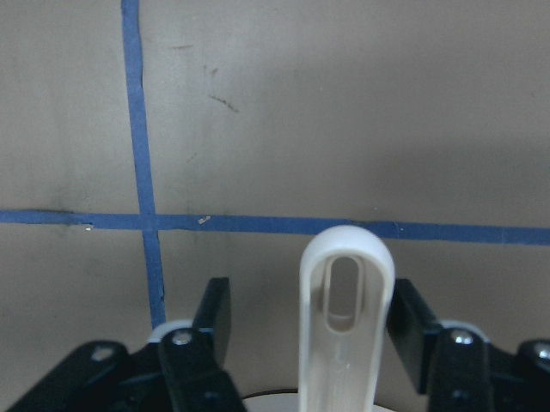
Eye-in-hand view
Can you tell how far the point at (x=62, y=20) is from the camera? In cm, please.

22cm

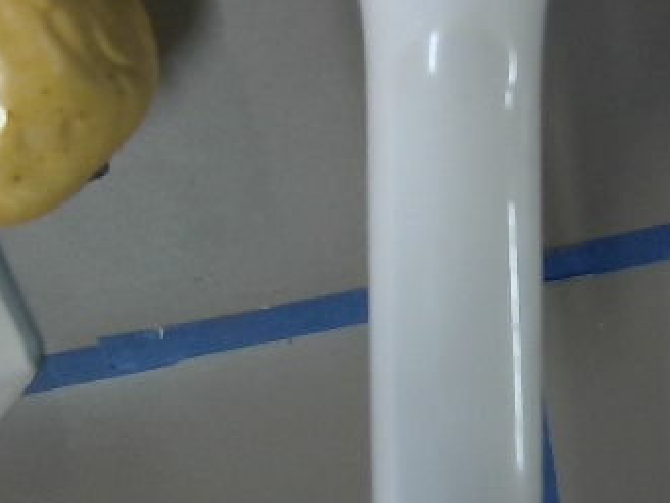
Can you tell how far the point at (x=180, y=248) is from the camera? In cm, please.

23cm

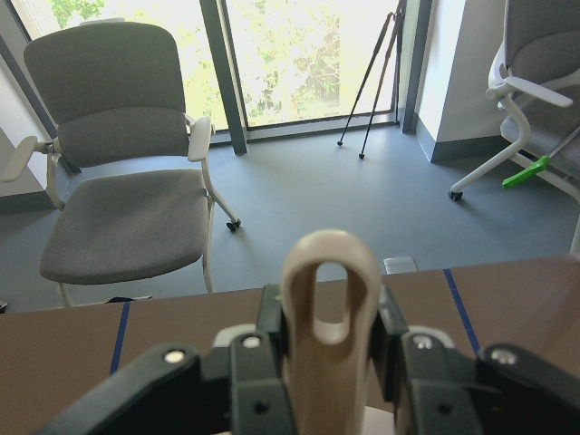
Can you tell how far the point at (x=198, y=204) is from the camera? In cm, please.

127cm

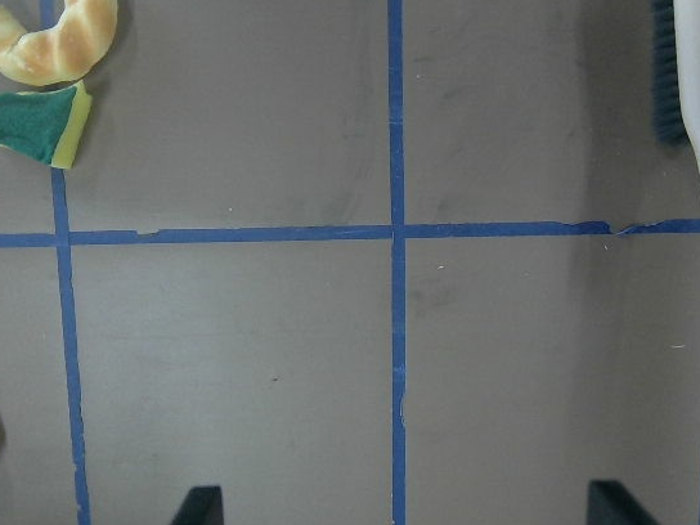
Can you tell how far the point at (x=339, y=1) is from the camera? In cm, please.

42cm

